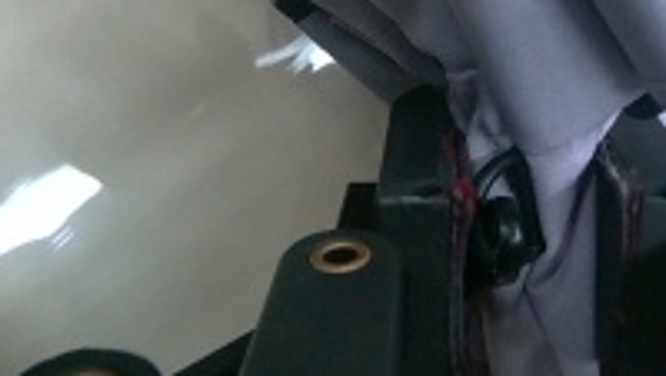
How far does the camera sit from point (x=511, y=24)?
0.076 m.
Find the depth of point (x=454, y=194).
0.080 m.
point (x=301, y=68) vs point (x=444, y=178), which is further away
Point (x=301, y=68).
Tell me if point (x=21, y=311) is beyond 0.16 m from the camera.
Yes.
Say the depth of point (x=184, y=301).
0.224 m.
